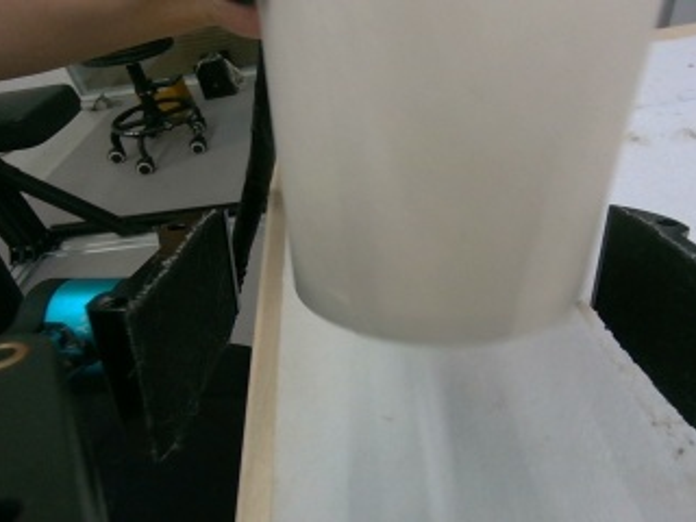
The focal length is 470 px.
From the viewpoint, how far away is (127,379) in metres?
0.070

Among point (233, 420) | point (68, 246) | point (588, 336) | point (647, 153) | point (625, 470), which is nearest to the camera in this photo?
point (625, 470)

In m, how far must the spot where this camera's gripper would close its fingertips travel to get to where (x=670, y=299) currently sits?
0.053

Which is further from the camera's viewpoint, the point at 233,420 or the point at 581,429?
the point at 233,420

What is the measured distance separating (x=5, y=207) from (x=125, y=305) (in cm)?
163.7

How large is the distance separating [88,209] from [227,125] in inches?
33.53

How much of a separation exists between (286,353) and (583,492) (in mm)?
131

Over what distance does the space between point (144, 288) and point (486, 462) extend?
0.455 feet

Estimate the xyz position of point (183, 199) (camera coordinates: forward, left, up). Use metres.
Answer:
(1.695, 0.572, 0.217)

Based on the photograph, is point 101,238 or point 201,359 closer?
point 201,359

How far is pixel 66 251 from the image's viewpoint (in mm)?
1562

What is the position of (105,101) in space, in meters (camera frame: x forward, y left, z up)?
(2.573, 1.278, 0.847)

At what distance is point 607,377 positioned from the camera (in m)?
0.181

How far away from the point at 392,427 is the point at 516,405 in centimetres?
4.9

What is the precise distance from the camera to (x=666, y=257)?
0.248 ft

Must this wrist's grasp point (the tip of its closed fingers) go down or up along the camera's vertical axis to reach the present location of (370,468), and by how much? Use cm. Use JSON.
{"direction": "down", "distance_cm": 6.9}

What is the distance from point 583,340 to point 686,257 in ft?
0.456

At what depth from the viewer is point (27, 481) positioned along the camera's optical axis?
49mm

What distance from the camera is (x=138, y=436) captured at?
0.237 feet

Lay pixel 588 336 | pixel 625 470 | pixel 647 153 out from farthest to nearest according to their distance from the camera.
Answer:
pixel 647 153 > pixel 588 336 > pixel 625 470

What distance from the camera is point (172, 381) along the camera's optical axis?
0.079 metres

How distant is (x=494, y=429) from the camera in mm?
174

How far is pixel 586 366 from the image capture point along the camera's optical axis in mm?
187

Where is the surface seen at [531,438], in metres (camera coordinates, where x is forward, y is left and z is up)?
(0.168, -0.067, -0.065)

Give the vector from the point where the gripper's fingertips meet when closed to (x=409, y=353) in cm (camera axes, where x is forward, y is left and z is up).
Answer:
(9.6, -1.2, -3.4)

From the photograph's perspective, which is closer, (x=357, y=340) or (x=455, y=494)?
(x=455, y=494)

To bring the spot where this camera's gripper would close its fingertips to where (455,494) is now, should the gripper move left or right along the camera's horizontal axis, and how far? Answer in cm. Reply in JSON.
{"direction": "right", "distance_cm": 2.1}
